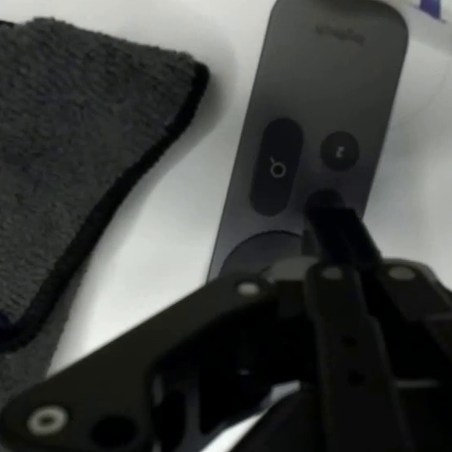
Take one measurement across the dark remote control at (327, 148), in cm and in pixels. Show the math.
Actual span ≈ 4.7 cm
Edge pixels: (242, 127), (379, 161)
Apparent span = √((379 − 242)² + (161 − 127)²) = 141 px
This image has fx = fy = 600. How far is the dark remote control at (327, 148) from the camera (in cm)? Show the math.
Depth = focal length × actual span ÷ apparent span = 600 × 4.7 ÷ 141 = 20.0 cm
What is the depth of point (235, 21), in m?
0.196
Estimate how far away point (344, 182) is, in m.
0.202
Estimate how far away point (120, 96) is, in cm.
15.9
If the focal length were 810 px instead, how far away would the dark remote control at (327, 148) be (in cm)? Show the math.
Depth = focal length × actual span ÷ apparent span = 810 × 4.7 ÷ 141 = 27.0 cm
